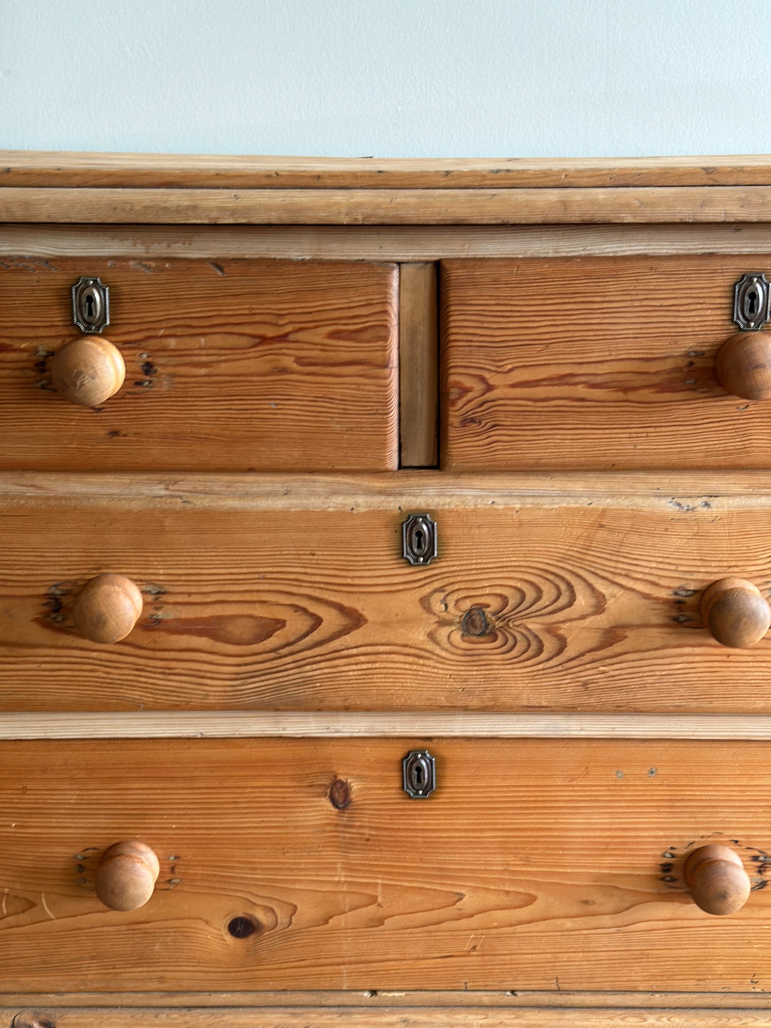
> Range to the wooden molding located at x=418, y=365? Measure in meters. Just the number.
0.76
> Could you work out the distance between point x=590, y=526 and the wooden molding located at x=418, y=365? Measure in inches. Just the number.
7
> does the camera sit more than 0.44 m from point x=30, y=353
Yes.
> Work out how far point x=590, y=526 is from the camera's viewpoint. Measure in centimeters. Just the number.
76
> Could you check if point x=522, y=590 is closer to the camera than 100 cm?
Yes.
